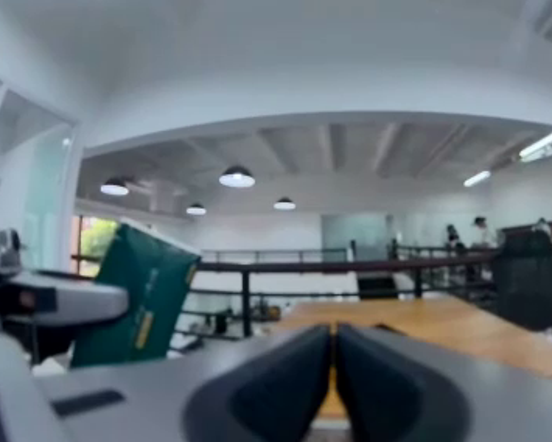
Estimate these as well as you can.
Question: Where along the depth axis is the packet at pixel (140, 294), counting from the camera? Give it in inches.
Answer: 7.9 inches

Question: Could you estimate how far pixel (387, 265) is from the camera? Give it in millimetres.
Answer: 1521 millimetres

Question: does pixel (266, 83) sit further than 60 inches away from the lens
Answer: yes

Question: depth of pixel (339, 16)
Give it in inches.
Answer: 69.3 inches

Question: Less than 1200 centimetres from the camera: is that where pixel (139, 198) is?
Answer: yes

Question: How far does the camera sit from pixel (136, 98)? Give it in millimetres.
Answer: 2269 millimetres

